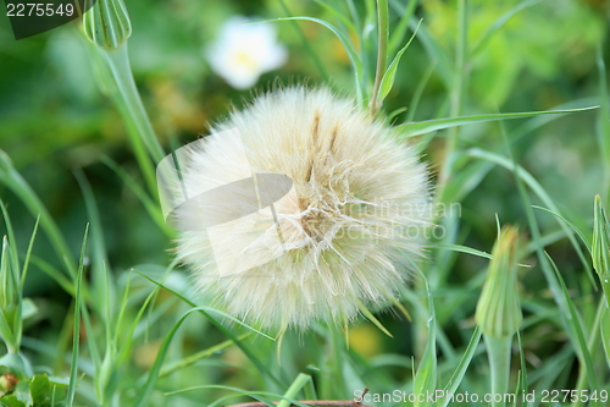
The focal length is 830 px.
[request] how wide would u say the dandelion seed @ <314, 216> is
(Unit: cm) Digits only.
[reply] 8.0
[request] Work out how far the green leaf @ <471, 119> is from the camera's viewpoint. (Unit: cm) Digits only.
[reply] 25.2
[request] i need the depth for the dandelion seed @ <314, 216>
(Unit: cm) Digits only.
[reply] 26.3
